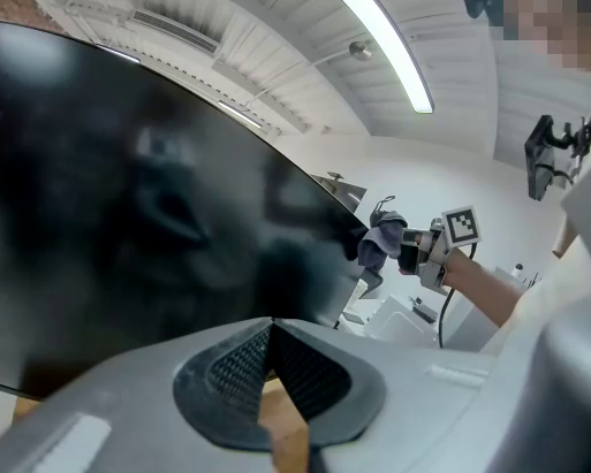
the depth at the cloth at column 381, row 237? No need to be exact. Write numbers in words.

thirty-three centimetres

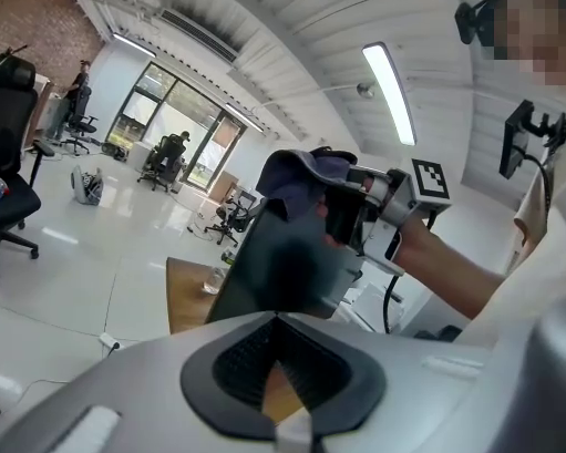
the depth at the monitor at column 287, row 266? No need to be exact. Write numbers in words.

thirty-one centimetres

